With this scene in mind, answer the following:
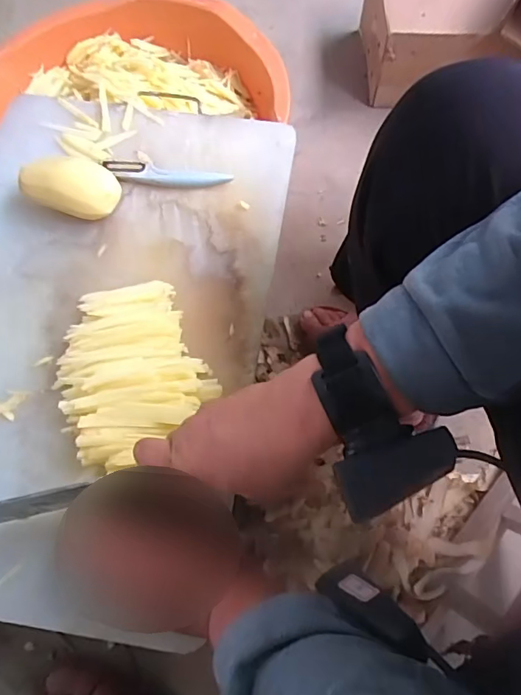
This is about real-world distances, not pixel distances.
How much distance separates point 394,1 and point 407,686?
1.146 m

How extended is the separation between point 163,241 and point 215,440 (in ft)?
0.954

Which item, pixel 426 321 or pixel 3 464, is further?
pixel 3 464

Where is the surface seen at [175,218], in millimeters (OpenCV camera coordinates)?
(-94, -143, 533)

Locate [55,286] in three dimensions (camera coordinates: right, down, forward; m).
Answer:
(-0.212, -0.062, 0.497)

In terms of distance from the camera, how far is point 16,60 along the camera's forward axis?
804 millimetres

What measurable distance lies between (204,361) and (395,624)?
0.266m

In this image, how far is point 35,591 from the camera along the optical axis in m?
0.379

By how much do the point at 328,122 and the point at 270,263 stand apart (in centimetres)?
58.7

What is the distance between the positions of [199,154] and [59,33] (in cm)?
48.5

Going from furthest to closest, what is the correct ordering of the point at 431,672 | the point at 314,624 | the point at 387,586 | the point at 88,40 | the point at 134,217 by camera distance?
the point at 88,40 > the point at 387,586 > the point at 134,217 > the point at 314,624 > the point at 431,672

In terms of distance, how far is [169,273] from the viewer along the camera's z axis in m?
0.506

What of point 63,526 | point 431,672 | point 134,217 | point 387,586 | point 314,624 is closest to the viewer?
point 431,672

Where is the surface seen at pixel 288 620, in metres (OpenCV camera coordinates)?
(0.014, 0.143, 0.252)

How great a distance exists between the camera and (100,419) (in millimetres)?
414

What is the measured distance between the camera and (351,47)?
3.713 feet

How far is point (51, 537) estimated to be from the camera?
15.47 inches

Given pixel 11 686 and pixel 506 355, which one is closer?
pixel 506 355

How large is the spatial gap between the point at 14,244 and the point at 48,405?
183 millimetres

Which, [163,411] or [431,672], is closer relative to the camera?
[431,672]

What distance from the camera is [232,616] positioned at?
0.324m

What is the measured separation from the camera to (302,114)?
0.967 metres

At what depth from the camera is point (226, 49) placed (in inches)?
32.62
